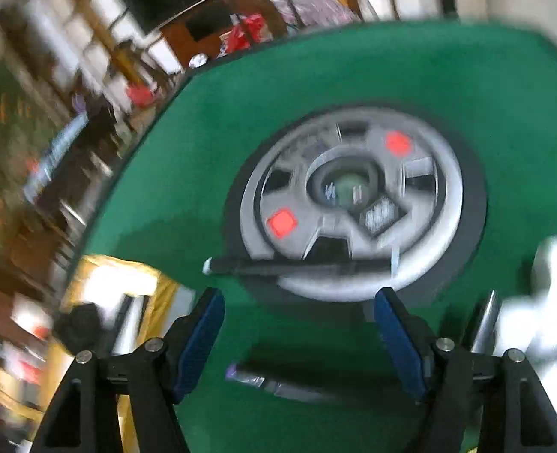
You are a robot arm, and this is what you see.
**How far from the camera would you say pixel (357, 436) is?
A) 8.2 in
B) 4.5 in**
B

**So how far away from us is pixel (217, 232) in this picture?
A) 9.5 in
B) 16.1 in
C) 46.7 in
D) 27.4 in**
A

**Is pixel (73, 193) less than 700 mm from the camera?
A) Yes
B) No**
B

